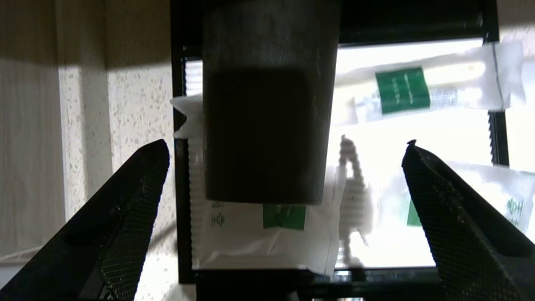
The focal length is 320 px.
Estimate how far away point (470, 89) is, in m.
0.204
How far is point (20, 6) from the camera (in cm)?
22.2
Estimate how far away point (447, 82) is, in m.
0.205
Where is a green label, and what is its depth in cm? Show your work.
Pixel: (402, 87)
Edges: (380, 93), (427, 86)
Apparent size = √((427 − 380)² + (93 − 86)²) = 48 px
Real size ≈ 3.0 cm
Distance = focal length × real size ÷ apparent size = 320 × 3.0 ÷ 48 = 20.0 cm
